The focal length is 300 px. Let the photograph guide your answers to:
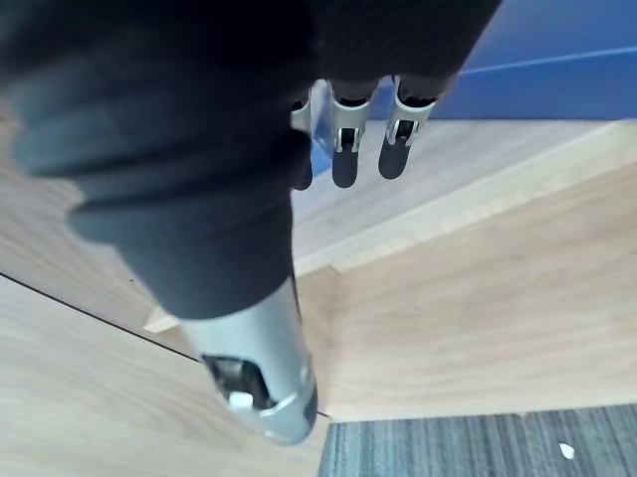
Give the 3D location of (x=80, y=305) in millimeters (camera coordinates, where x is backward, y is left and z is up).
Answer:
(-358, 274, -66)

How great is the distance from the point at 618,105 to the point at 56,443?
53.0 cm

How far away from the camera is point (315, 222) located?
266 mm

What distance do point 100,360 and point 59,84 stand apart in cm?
41.8

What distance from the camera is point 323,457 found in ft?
1.832

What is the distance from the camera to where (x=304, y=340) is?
0.071 m

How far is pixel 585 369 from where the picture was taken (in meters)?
0.375

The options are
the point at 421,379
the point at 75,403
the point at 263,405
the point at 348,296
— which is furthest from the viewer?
the point at 348,296

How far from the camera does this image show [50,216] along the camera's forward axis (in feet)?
1.203

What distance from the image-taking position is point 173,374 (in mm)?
412

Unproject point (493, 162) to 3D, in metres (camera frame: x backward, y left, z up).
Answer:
(-0.170, -0.104, 0.050)

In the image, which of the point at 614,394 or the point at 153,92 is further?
the point at 614,394

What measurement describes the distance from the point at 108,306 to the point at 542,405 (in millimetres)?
574

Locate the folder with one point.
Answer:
(557, 41)

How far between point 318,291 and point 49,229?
50.1cm

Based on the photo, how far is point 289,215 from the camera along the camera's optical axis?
56 millimetres

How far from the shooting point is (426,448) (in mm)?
500

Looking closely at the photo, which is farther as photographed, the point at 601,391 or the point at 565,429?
the point at 565,429
